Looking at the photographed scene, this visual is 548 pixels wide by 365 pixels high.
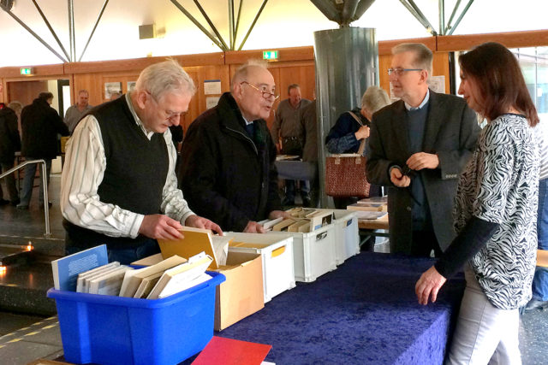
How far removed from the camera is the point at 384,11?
10.7 meters

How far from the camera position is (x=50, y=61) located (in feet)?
46.1

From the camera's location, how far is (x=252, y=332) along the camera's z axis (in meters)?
1.90

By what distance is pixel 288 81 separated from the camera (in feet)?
37.3

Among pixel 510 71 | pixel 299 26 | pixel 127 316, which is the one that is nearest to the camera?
pixel 127 316

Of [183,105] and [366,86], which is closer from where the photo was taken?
[183,105]

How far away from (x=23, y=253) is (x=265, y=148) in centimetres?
464

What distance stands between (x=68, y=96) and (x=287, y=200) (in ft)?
27.2

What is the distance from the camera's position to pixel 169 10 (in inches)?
496

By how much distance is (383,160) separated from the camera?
314cm

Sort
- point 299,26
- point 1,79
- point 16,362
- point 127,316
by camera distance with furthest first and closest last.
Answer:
point 1,79, point 299,26, point 16,362, point 127,316

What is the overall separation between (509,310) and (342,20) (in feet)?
16.3

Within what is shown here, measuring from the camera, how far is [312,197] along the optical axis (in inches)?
309

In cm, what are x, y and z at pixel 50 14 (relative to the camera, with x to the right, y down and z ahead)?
(-495, -373, 1385)

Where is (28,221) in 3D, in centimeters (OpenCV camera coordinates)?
(-332, 53, 845)

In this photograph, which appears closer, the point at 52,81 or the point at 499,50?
the point at 499,50

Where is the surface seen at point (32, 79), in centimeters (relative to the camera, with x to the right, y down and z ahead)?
(-559, -237, 1441)

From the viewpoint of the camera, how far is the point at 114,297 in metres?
1.66

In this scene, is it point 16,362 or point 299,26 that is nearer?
point 16,362

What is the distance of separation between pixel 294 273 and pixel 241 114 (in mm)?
1003

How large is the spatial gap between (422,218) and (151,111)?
143 centimetres

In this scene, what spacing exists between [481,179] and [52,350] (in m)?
3.41

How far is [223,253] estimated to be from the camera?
217 centimetres
